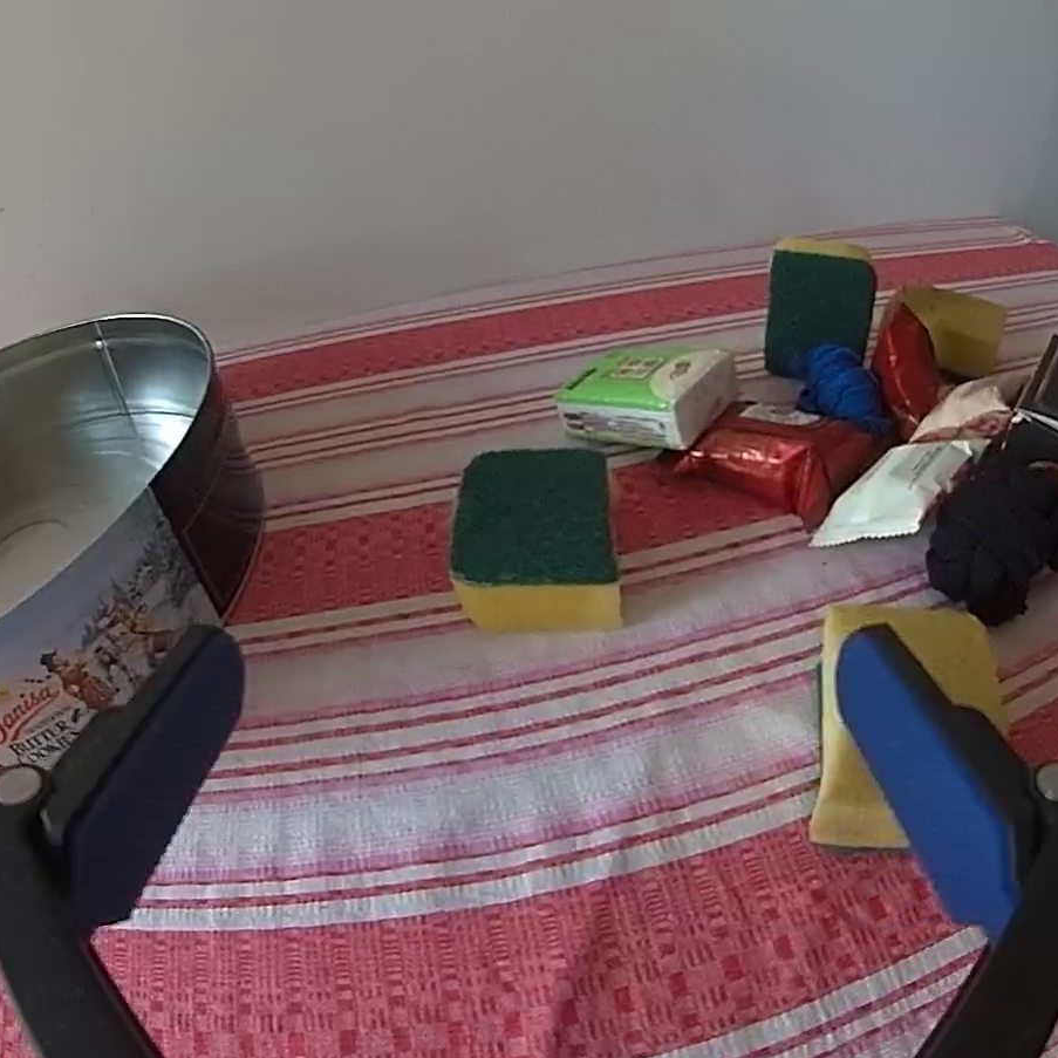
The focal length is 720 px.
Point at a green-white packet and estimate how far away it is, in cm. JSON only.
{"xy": [646, 394], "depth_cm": 29.2}
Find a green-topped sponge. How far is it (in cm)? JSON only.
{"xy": [536, 540], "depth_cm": 23.4}
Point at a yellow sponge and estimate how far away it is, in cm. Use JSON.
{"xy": [955, 644], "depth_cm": 17.8}
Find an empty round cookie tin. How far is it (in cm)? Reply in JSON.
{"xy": [8, 550], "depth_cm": 28.2}
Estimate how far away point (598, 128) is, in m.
0.441
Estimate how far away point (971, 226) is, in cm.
53.4
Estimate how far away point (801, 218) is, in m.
0.518
